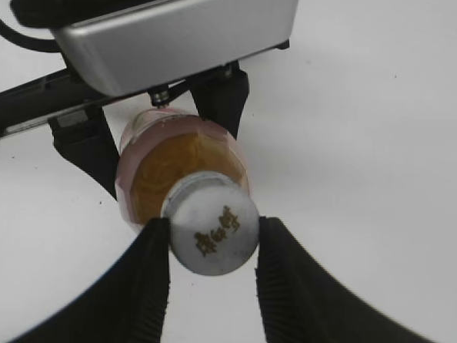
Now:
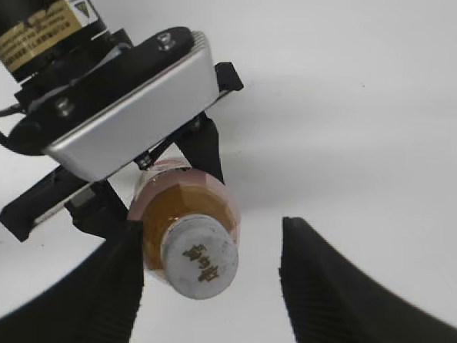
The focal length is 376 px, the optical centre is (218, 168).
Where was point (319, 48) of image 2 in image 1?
[369, 32]
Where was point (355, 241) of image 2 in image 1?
[339, 245]
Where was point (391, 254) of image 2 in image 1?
[368, 267]
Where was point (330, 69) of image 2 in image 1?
[373, 59]
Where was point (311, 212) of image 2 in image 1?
[305, 203]
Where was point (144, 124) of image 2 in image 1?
[198, 41]
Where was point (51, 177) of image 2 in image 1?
[40, 83]
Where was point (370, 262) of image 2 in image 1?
[346, 269]
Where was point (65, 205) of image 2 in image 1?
[48, 121]
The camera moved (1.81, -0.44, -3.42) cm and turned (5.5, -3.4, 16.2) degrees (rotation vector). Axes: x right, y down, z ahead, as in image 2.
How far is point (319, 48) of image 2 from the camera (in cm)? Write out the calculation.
Match in image 1: (369, 32)
Lens distortion: small
Corrected for the turn = (369, 32) rotated by (-5.5, 3.4, -16.2) degrees = (351, 30)
Parallax in x = 351 - 319 = 32 px
Pixels from centre = 351 - 218 = 133 px
Depth = (focal length · move right - pixels from centre · move ahead) / parallax = (376 · 1.81 - 133 · (-3.42)) / 32 = (680.56 - (-454.86)) / 32 = 1135.42 / 32 = 35.5 cm
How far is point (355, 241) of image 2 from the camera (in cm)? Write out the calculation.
Match in image 1: (339, 245)
Lens distortion: small
Corrected for the turn = (339, 245) rotated by (-5.5, 3.4, -16.2) degrees = (389, 243)
Parallax in x = 389 - 355 = 34 px
Pixels from centre = 389 - 218 = 171 px
Depth = (focal length · move right - pixels from centre · move ahead) / parallax = (376 · 1.81 - 171 · (-3.42)) / 34 = (680.56 - (-584.82)) / 34 = 1265.38 / 34 = 37.2 cm
